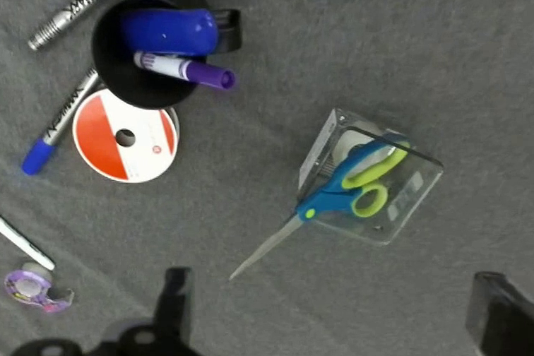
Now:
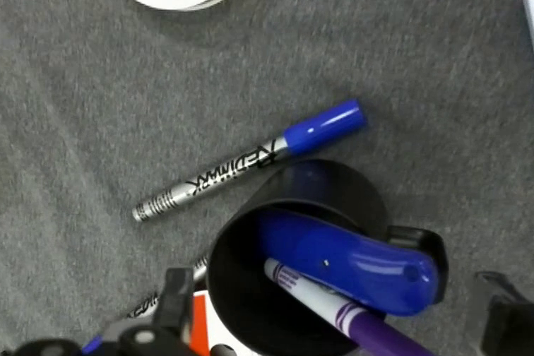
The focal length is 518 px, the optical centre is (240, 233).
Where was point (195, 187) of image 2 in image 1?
[70, 13]
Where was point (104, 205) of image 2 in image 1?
[4, 43]
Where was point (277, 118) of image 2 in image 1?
out of view
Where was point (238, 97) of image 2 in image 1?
out of view
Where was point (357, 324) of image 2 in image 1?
[190, 70]
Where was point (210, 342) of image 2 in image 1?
[113, 130]
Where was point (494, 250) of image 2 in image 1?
[282, 16]
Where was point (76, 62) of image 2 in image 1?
out of view
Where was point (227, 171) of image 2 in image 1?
out of view
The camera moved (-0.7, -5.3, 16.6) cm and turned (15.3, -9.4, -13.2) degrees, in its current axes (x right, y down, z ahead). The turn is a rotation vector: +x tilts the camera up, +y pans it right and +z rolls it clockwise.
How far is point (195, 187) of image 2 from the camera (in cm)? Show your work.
Match in image 1: (70, 13)
Lens distortion: small
With the camera's turn undone = (70, 13) rotated by (-15.3, 9.4, 13.2) degrees = (202, 147)
Parallax in y = 147 - 187 = -40 px
Pixels from centre = 147 - 233 = -86 px
Depth = (focal length * move down - pixels from centre * move ahead) / parallax = (518 * (-5.3) - (-86) * 16.6) / (-40) = (-2745.4 - (-1427.6)) / (-40) = -1317.8 / (-40) = 32.9 cm
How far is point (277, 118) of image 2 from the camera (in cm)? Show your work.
Match in image 1: out of view, so can't triangulate
Depth by eye ~ 30.9 cm
